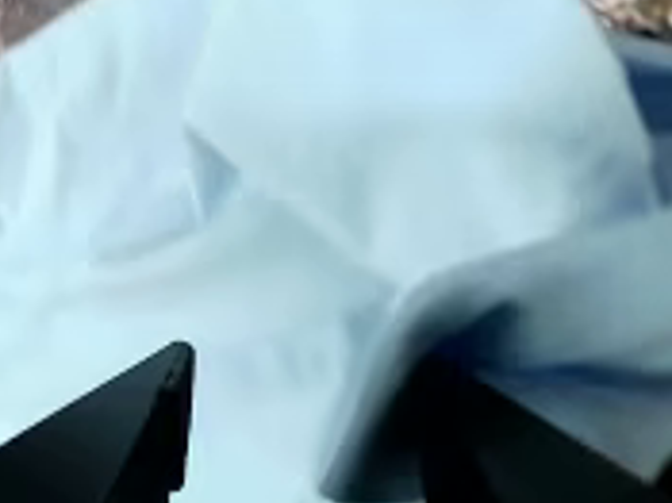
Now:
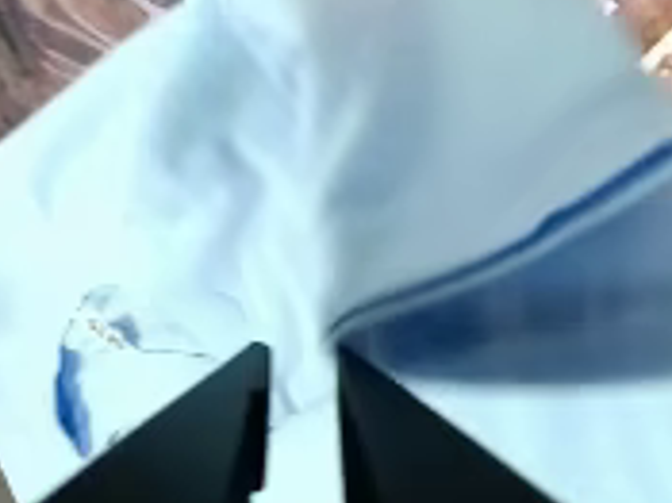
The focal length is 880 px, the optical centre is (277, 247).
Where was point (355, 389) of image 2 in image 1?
on the gripper
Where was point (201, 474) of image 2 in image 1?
on the gripper
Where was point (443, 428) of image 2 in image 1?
on the gripper
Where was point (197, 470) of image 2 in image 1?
on the gripper
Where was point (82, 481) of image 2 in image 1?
on the gripper
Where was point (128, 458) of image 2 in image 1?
on the gripper
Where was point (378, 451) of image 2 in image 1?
on the gripper
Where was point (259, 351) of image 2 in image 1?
on the gripper
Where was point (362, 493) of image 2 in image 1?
on the gripper
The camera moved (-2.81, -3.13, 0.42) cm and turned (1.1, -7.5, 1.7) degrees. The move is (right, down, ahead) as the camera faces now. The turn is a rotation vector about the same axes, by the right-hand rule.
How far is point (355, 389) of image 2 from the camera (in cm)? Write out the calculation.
Same point in image 1: it moves with the camera, so can't triangulate
Estimated depth ≈ 14.0 cm
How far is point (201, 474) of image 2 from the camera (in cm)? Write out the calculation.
Same point in image 1: it moves with the camera, so can't triangulate
Estimated depth ≈ 10.6 cm
